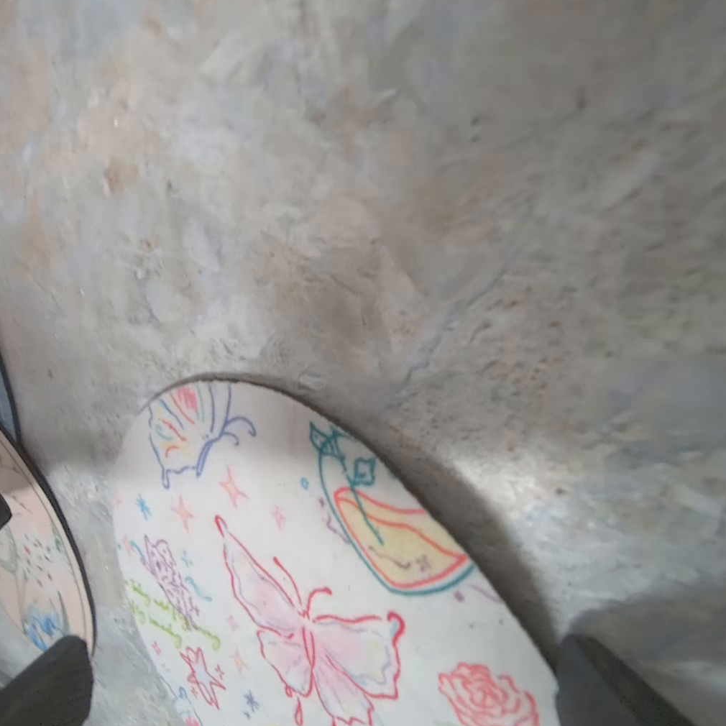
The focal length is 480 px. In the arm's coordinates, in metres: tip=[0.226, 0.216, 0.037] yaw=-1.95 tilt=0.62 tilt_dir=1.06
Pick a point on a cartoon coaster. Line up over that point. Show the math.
Cartoon coaster: at (346, 658)
Going straight down, the gripper lands at: (393, 565)
Offset right in the image ≈ -0.013 m
Offset up in the image ≈ -0.038 m
Image right, in the arm's axes = (cos(yaw), sin(yaw)) = (cos(-1.95), sin(-1.95)) = (-0.370, -0.929)
Image up, in the arm's axes = (-sin(yaw), cos(yaw)) = (0.929, -0.370)
Move = offset right · image right + offset up · image up = -0.013 · (-0.370, -0.929) + (-0.038) · (0.929, -0.370) = (-0.030, 0.026) m
New position = tip + move = (0.226, 0.216) + (-0.030, 0.026) = (0.196, 0.242) m
Length of the move = √((-0.030)² + 0.026²) = 0.040 m
Lined up already (within 0.02 m)? 0.040 ≥ 0.02, so no
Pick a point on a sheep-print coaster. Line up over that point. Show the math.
Sheep-print coaster: at (29, 568)
Going straight down, the gripper lands at: (393, 565)
Offset right in the image ≈ -0.216 m
Offset up in the image ≈ -0.114 m
Image right, in the arm's axes = (cos(yaw), sin(yaw)) = (cos(-1.95), sin(-1.95)) = (-0.370, -0.929)
Image up, in the arm's axes = (-sin(yaw), cos(yaw)) = (0.929, -0.370)
Move = offset right · image right + offset up · image up = -0.216 · (-0.370, -0.929) + (-0.114) · (0.929, -0.370) = (-0.026, 0.243) m
New position = tip + move = (0.226, 0.216) + (-0.026, 0.243) = (0.200, 0.459) m
Length of the move = √((-0.026)² + 0.243²) = 0.244 m
Lined up already (within 0.02 m)? 0.244 ≥ 0.02, so no
